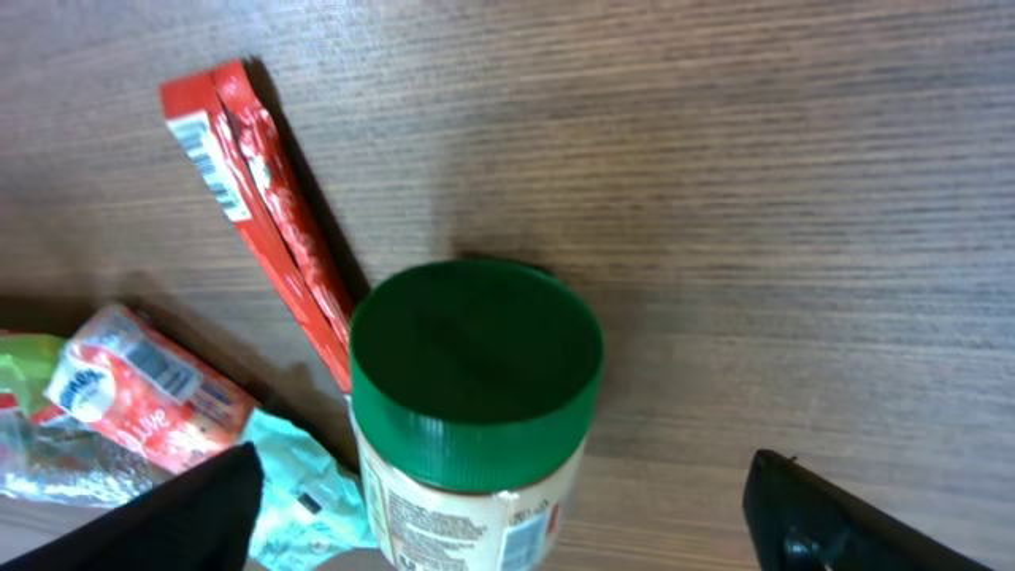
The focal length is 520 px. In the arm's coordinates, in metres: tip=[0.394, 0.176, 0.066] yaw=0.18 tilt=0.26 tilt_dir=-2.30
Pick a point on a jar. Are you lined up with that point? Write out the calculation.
Jar: pixel (478, 338)
Going straight down, the gripper lands at: (536, 336)
Offset right in the image ≈ -0.015 m
Offset up in the image ≈ -0.002 m
Image right, in the arm's axes = (cos(yaw), sin(yaw)) = (cos(0.18), sin(0.18)) = (0.984, 0.179)
Image up, in the arm's axes = (-sin(yaw), cos(yaw)) = (-0.179, 0.984)
Move = offset right × image right + offset up × image up = -0.015 × (0.984, 0.179) + (-0.002) × (-0.179, 0.984) = (-0.014, -0.005) m
Goal = tip + move = (0.394, 0.176) + (-0.014, -0.005) = (0.380, 0.171) m
Length of the move = √((-0.014)² + (-0.005)²) = 0.015 m
Lined up (within 0.02 m)? 0.015 < 0.02, so yes
